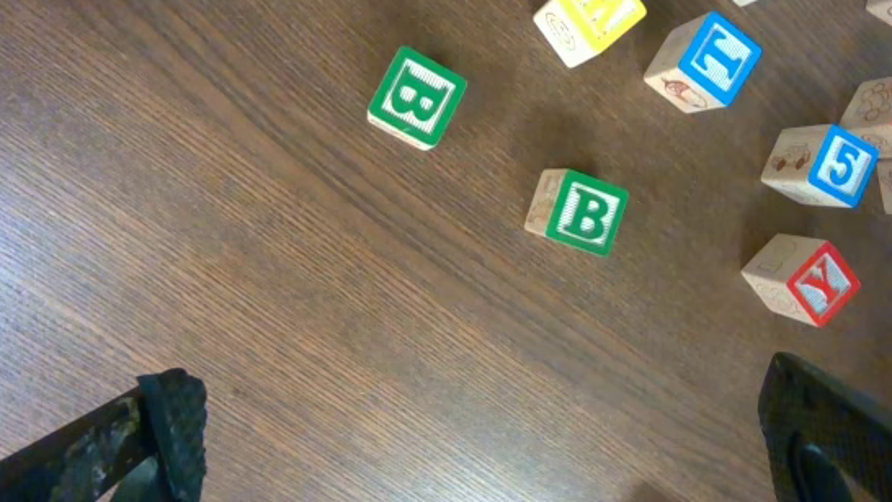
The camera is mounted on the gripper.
Nudging the cube @ x=706, y=58 so it sits further from the image's vertical centre line means moving it which way, left or right?
A) left
B) right
-> B
If the goal is to get the block @ x=593, y=10 farther from the photo's vertical midline, should I tap its left or right side?
A) right
B) left
-> B
